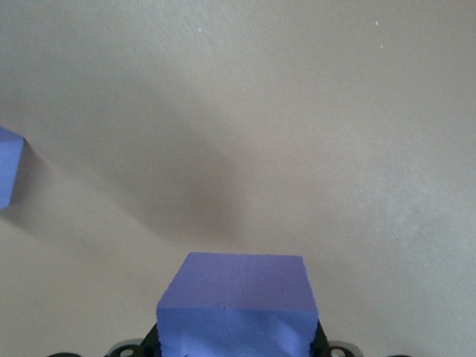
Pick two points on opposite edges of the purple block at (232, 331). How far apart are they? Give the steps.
Real size ≈ 5.8 cm
Endpoints: (158, 331), (315, 331)
Size in the image = 315 - 158 = 157 px
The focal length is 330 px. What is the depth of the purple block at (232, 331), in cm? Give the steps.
Distance from the camera = focal length × real size / size in the image = 330 × 5.8 / 157 = 12.2 cm
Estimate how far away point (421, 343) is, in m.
0.297
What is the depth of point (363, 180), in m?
0.253
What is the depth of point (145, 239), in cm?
27.4
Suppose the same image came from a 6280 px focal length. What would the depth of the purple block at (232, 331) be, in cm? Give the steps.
Distance from the camera = focal length × real size / size in the image = 6280 × 5.8 / 157 = 232.0 cm
